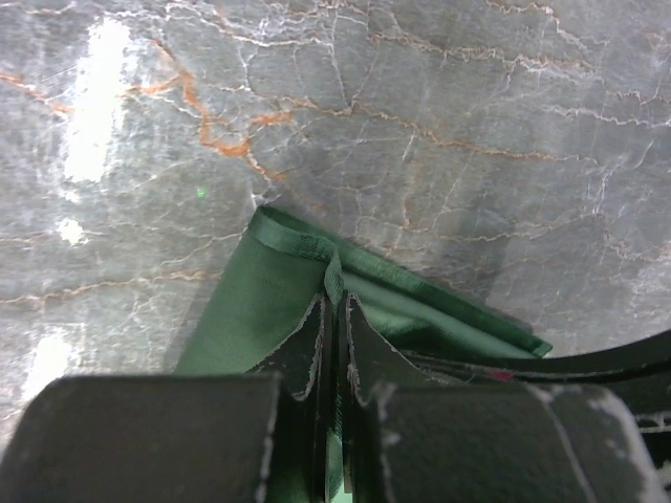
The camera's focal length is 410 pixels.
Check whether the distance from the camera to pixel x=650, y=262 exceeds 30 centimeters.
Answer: no
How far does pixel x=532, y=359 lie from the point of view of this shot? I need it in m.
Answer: From the viewpoint of this photo, pixel x=532, y=359 is 0.155 meters away.
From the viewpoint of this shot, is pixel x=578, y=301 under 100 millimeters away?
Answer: no
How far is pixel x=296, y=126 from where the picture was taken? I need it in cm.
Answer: From the lens, pixel x=296, y=126 is about 13.7 centimeters away.
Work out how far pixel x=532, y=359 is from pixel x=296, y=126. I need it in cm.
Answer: Straight-line distance, pixel x=532, y=359 to pixel x=296, y=126: 12.2 centimeters.
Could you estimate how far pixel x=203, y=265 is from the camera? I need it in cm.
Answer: The distance from the camera to pixel x=203, y=265 is 15.2 centimeters.
